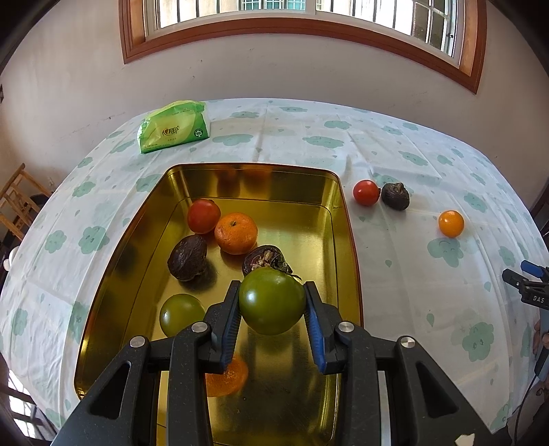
[request] For a 60 millimetres opening, is the small orange at pixel <235, 233> narrow enough?
[reply] yes
[request] check: width of the green tomato at pixel <271, 297> < 70 millimetres?
[reply] yes
[request] From where this photo was taken, how far away is the red tomato at pixel <364, 191>?
[reply] Around 220 millimetres.
[request] Depth comparison between the small orange at pixel <235, 233> and the green tomato at pixel <271, 297>: which is farther?
[reply] The small orange, I'd say.
